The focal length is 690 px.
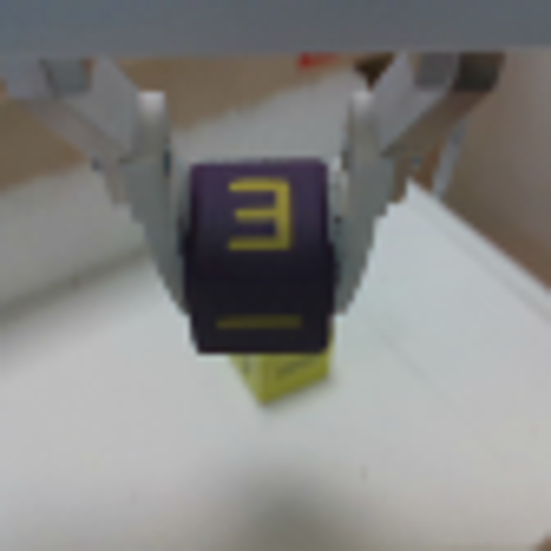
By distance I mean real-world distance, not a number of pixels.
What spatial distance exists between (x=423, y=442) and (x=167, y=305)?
0.434 feet

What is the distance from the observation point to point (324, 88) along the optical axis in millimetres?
334

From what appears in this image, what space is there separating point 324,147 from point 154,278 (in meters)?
0.117

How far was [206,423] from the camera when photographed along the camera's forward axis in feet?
0.932

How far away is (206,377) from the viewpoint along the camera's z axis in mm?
300

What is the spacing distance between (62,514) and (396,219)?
0.223 meters

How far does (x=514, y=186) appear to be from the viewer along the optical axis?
44.8 cm

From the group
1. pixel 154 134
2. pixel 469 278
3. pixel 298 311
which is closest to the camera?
pixel 154 134

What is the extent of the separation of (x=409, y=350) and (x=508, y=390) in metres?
0.045

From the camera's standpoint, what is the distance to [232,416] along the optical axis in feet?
0.941

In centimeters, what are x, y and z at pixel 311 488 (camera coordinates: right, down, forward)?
(1.1, 8.2, 26.7)

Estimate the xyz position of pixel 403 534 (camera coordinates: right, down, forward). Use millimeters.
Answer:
(45, 96, 257)

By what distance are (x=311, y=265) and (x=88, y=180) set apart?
0.155 meters

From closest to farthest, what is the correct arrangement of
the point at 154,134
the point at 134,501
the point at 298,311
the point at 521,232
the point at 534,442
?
the point at 154,134
the point at 298,311
the point at 134,501
the point at 534,442
the point at 521,232

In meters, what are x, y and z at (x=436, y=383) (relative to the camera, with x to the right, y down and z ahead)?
(0.068, 0.047, 0.304)

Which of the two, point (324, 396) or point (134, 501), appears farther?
point (324, 396)

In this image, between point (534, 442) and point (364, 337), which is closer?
point (534, 442)

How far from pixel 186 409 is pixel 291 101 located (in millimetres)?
151

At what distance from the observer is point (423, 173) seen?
583 mm

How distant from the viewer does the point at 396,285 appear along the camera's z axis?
34.6 cm

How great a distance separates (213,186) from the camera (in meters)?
0.171

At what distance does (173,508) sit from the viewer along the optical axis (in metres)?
0.258

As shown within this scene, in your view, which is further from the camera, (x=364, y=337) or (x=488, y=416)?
(x=364, y=337)
